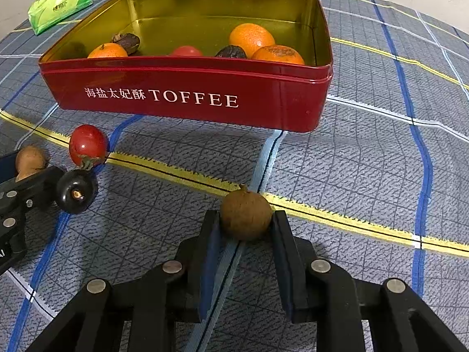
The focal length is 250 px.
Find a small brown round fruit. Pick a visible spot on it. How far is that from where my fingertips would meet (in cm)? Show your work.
Where the fingertips would meet: pixel (246, 223), depth ≈ 12.9 cm
Small brown round fruit: pixel (245, 213), depth ≈ 11.0 cm
Forward = object depth - fingertip depth = 11.0 - 12.9 = -1.9 cm
Right of the fingertips ≈ -0.1 cm
Down from the fingertips ≈ -1.0 cm
Total distance = sqrt(forward^2 + right^2 + down^2) = sqrt((-1.9)^2 + (-0.1)^2 + (-1.0)^2) = 2.1 cm
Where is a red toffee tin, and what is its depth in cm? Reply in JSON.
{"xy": [185, 99], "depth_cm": 15.8}
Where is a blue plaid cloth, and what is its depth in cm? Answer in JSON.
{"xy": [431, 163], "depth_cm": 15.0}
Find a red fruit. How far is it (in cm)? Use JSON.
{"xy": [88, 145], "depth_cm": 13.6}
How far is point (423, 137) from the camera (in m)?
0.165
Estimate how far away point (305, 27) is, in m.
0.260
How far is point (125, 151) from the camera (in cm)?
15.6
